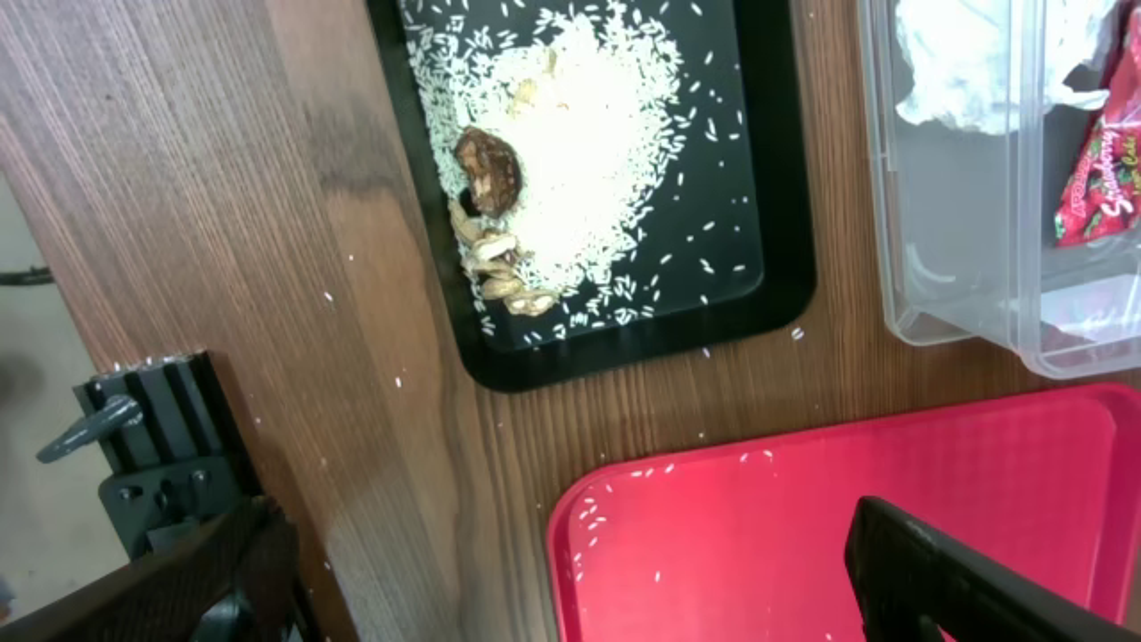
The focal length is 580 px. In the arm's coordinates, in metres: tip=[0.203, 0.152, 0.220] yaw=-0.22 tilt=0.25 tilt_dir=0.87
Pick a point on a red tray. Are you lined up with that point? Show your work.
Red tray: pixel (696, 535)
Where the gripper would land: (520, 285)
Error right in the image ≈ 0.115 m
Error up in the image ≈ -0.169 m
Image right, in the arm's axes = (cos(yaw), sin(yaw)) = (cos(-0.22), sin(-0.22)) = (0.976, -0.218)
Image up, in the arm's axes = (-sin(yaw), cos(yaw)) = (0.218, 0.976)
Move = error right × image right + error up × image up = 0.115 × (0.976, -0.218) + (-0.169) × (0.218, 0.976) = (0.075, -0.190) m
Goal = tip + move = (0.203, 0.152) + (0.075, -0.190) = (0.278, -0.038) m
Distance to move = √(0.075² + (-0.190)²) = 0.204 m
Lined up (within 0.02 m)? 0.204 ≥ 0.02, so no
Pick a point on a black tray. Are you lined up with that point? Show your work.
Black tray: pixel (762, 300)
Where the gripper would land: (520, 285)
Error right in the image ≈ 0.140 m
Error up in the image ≈ -0.010 m
Image right, in the arm's axes = (cos(yaw), sin(yaw)) = (cos(-0.22), sin(-0.22)) = (0.976, -0.218)
Image up, in the arm's axes = (-sin(yaw), cos(yaw)) = (0.218, 0.976)
Move = error right × image right + error up × image up = 0.140 × (0.976, -0.218) + (-0.010) × (0.218, 0.976) = (0.134, -0.040) m
Goal = tip + move = (0.203, 0.152) + (0.134, -0.040) = (0.337, 0.112) m
Distance to move = √(0.134² + (-0.040)²) = 0.140 m
Lined up (within 0.02 m)? 0.140 ≥ 0.02, so no
